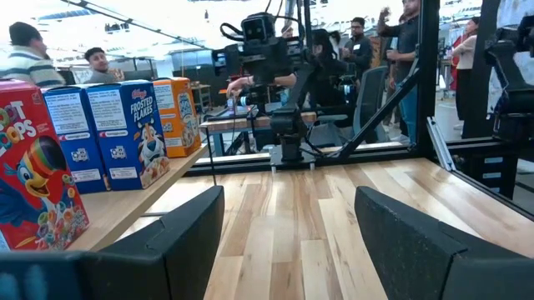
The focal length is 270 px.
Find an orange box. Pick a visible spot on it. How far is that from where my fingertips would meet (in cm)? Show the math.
Where the fingertips would meet: at (293, 199), depth ≈ 11.0 cm
Orange box: at (171, 87), depth ≈ 37.8 cm
Ahead = object depth - fingertip depth = 37.8 - 11.0 = 26.8 cm
Right of the fingertips ≈ -14.6 cm
Down from the fingertips ≈ -10.9 cm
Total distance = √(ahead² + right² + down²) = √(26.8² + (-14.6)² + (-10.9)²) = 32.4 cm
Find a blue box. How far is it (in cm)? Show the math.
Position in the image: (125, 112)
Opposite edges: (119, 83), (140, 188)
Span in pixels = √((140 - 119)² + (188 - 83)²) = 107 px
Physical span ≈ 11.9 cm
Depth = focal length · physical span / span in pixels = 270 · 11.9 / 107 = 30.0 cm
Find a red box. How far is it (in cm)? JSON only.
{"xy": [43, 215], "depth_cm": 19.2}
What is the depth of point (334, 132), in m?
2.161
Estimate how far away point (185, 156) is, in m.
0.431
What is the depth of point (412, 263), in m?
0.071
